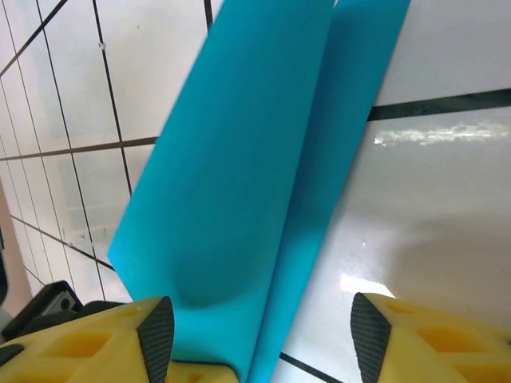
if the hand moves 19 millimetres straight ahead, does it still fall short of the creased teal sheet seen at x=366, y=25
Answer:
Yes.
Sideways move to line up with the creased teal sheet seen at x=366, y=25, please. Reply in plain English.
Answer:
Close to 28 millimetres right.
In the wrist image, what vertical offset does the creased teal sheet seen at x=366, y=25 have from the end effector's pointing axis? Reply in plain English.
Answer:
Looks like 76 millimetres up.
